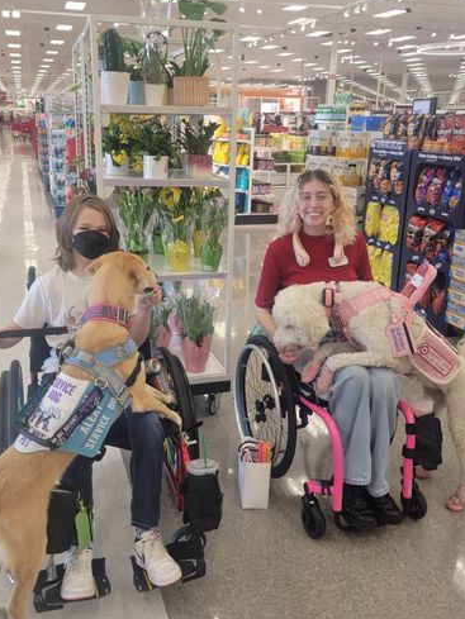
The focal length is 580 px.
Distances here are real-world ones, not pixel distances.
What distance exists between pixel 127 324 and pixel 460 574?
152 cm

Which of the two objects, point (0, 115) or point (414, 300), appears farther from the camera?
point (0, 115)

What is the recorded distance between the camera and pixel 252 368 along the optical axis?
10.4 ft

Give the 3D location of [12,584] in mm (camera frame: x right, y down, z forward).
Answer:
(-765, 952, 2033)

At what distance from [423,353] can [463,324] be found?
203cm

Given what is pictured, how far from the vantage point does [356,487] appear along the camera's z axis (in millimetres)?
2373

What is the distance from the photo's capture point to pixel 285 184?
13155 mm

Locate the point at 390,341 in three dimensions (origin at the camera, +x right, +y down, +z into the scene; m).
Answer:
(0.61, 0.12, 2.24)

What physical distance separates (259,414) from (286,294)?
0.62m

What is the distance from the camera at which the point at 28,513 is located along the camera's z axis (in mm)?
1597

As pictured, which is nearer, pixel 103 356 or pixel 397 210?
pixel 103 356

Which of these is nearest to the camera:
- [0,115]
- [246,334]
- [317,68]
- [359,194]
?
[246,334]

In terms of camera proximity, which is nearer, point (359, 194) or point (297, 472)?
point (297, 472)

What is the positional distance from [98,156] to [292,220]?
1.00 m

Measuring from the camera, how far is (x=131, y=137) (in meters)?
2.96

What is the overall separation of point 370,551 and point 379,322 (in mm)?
881

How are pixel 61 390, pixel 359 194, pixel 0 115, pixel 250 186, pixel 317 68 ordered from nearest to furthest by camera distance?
pixel 61 390 → pixel 359 194 → pixel 250 186 → pixel 317 68 → pixel 0 115

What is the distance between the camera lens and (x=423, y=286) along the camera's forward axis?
7.49 ft

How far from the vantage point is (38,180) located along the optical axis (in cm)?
1419

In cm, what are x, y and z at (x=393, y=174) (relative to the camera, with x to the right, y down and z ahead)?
(130, -110, 469)

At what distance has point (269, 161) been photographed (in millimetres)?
10661

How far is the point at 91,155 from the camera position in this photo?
3623 millimetres

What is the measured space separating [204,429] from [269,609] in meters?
1.25
